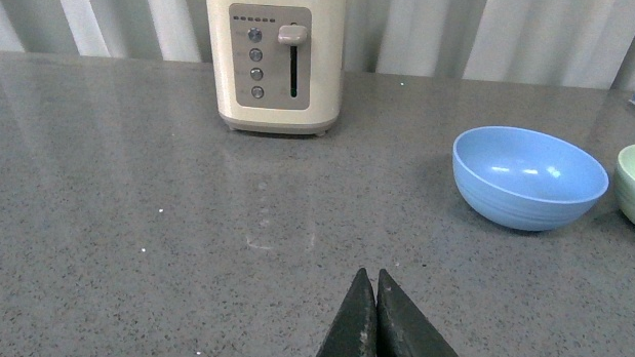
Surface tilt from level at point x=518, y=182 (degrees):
17
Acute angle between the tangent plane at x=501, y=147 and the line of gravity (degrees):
20
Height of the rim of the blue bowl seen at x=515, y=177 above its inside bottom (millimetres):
45
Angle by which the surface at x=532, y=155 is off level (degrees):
70
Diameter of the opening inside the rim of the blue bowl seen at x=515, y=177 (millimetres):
124
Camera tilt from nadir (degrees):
58
